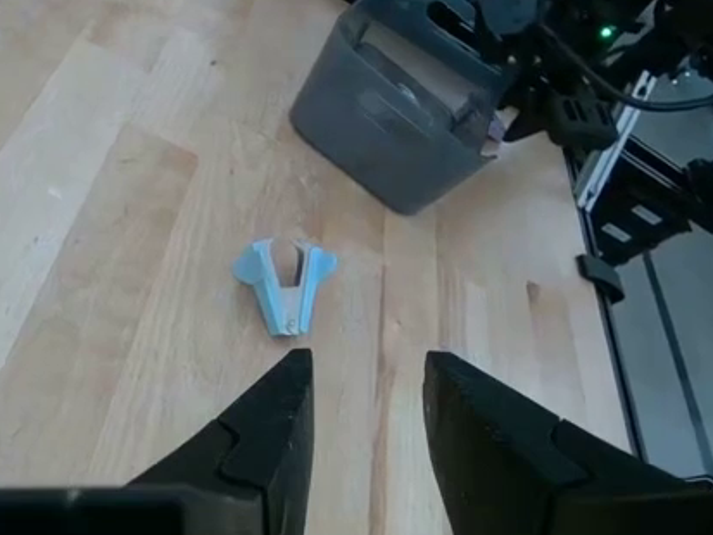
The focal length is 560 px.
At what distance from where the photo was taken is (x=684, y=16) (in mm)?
410

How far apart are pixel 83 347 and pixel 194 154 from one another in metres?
0.146

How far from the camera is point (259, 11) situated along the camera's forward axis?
1.512ft

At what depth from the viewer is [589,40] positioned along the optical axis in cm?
46.0

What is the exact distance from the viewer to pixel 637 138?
739mm

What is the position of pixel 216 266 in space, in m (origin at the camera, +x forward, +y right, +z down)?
(0.310, -0.079, -0.001)

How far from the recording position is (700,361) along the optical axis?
8.282 ft

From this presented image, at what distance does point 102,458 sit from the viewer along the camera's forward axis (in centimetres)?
22.8

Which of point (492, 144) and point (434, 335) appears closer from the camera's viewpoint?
point (434, 335)

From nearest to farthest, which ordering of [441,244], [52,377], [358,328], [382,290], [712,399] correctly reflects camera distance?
[52,377] → [358,328] → [382,290] → [441,244] → [712,399]

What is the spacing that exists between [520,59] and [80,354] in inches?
16.04

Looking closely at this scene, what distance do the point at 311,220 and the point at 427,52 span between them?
0.261 meters

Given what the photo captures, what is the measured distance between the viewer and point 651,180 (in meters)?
0.706

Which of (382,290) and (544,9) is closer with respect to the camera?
(382,290)

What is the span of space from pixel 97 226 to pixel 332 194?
0.166 m

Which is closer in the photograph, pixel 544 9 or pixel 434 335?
pixel 434 335

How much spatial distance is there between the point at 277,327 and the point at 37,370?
11.9 cm

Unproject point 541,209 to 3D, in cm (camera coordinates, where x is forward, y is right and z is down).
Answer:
(55.1, 17.6, -5.6)

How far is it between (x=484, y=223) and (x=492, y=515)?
42.4cm

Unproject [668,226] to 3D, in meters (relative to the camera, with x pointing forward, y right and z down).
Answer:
(0.759, 0.406, -0.053)

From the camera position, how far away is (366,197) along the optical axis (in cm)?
41.5

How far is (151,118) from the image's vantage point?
0.337 meters

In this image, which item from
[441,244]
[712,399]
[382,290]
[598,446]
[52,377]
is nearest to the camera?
[598,446]
